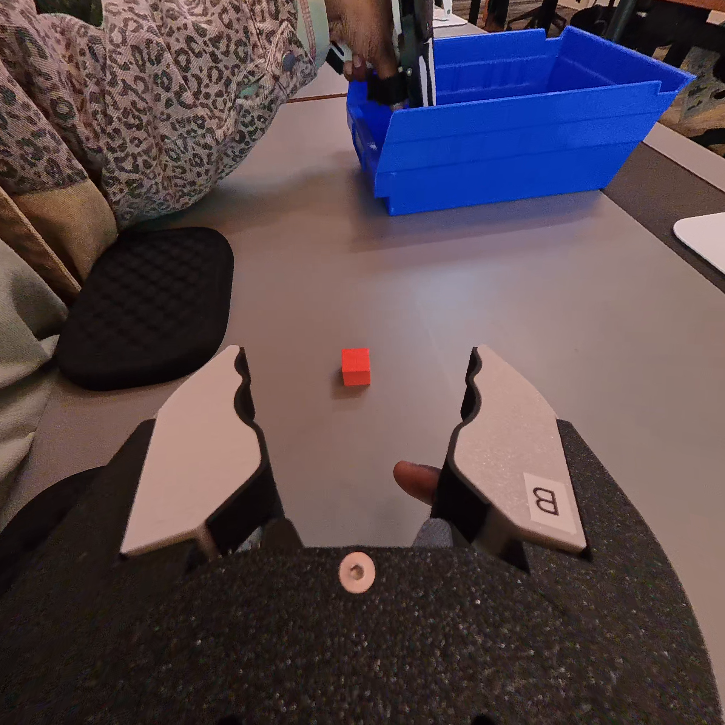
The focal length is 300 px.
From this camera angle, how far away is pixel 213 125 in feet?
0.976

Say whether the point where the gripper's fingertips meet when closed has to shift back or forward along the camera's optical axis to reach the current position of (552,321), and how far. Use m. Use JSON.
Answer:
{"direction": "forward", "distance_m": 0.114}

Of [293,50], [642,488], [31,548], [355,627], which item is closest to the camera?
[355,627]

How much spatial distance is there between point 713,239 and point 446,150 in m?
0.282

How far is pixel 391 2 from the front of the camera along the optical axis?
284 mm

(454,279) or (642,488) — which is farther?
(454,279)

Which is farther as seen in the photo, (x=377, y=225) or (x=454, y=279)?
(x=377, y=225)

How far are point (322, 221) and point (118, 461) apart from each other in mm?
336

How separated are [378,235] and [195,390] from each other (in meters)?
0.290

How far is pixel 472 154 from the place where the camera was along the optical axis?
11.83 inches

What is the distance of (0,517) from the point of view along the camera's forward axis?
0.187m

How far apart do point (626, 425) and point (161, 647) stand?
26.4cm

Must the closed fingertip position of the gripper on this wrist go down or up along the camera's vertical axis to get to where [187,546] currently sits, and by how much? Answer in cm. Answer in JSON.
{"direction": "down", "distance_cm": 4.3}

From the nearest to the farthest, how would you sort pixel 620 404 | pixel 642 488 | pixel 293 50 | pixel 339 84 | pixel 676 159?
pixel 642 488 → pixel 620 404 → pixel 293 50 → pixel 676 159 → pixel 339 84

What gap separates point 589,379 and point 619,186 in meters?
0.305

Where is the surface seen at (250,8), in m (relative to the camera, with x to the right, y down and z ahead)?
(-0.099, -0.312, 0.269)

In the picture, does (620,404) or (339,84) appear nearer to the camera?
(620,404)

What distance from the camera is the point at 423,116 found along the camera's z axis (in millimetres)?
261

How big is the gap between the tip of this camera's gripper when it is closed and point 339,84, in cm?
72.3

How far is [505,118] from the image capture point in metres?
0.275

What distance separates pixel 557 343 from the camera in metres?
0.246

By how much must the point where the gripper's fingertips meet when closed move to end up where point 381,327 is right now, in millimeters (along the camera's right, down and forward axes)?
(18, -22, 118)

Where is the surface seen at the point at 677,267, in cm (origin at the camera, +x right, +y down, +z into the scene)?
(29.9, -9.0, 28.9)

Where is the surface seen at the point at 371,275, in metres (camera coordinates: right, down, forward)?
(0.009, -0.085, 0.298)

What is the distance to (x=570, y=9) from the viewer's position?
3.478 meters

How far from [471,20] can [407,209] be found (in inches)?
179.60

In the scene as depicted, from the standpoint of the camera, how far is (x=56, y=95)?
241mm
